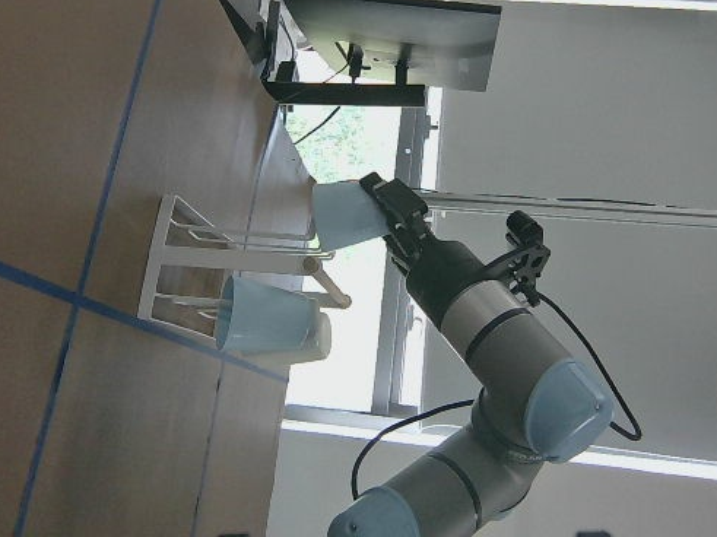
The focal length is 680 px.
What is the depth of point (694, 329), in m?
2.36
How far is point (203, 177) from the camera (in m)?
0.82
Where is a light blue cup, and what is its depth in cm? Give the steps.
Location: (259, 318)
Endpoints: (219, 310), (308, 333)
Apparent size = √((308 - 219)² + (333 - 310)²) = 92 px
Real size ≈ 9.3 cm
Distance = focal length · real size / apparent size = 680 · 9.3 / 92 = 68.7 cm
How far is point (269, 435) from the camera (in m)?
1.19
